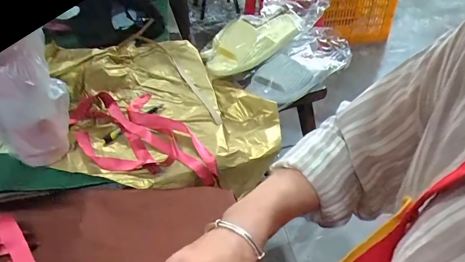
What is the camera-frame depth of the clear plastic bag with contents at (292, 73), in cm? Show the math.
Edges: (255, 95), (340, 37)
True size parallel to the image plane ~ 24.1 cm
Size in pixels = sqrt((340 - 255)**2 + (95 - 37)**2) = 103 px
Focal length ~ 330 px
Distance = focal length * true size / size in pixels = 330 * 24.1 / 103 = 77.2 cm
